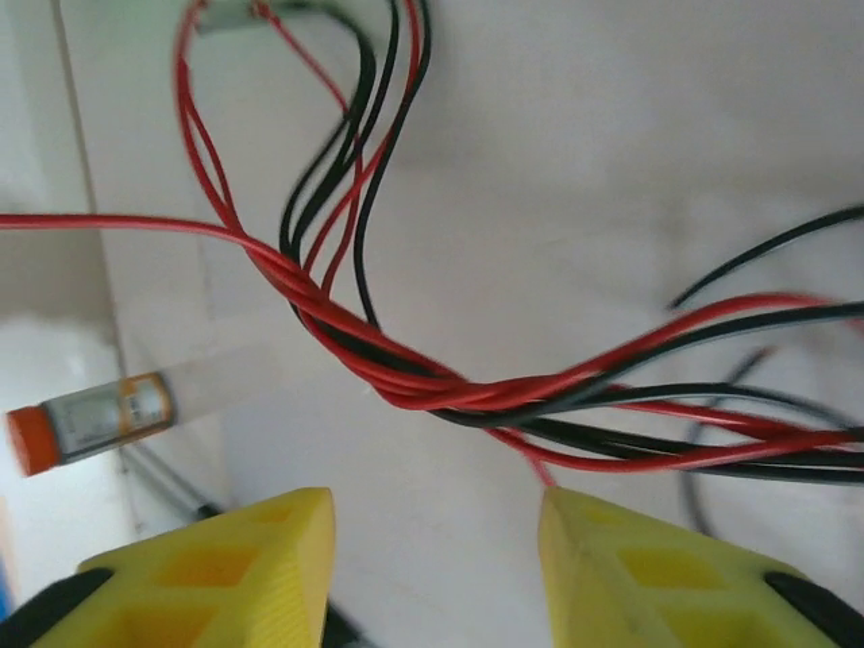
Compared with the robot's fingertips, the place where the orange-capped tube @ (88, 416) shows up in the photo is higher.
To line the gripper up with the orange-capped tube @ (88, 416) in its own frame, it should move 0.268 m left and 0.175 m down.
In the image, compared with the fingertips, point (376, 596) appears lower.
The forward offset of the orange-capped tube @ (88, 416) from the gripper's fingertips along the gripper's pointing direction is 0.260 m.
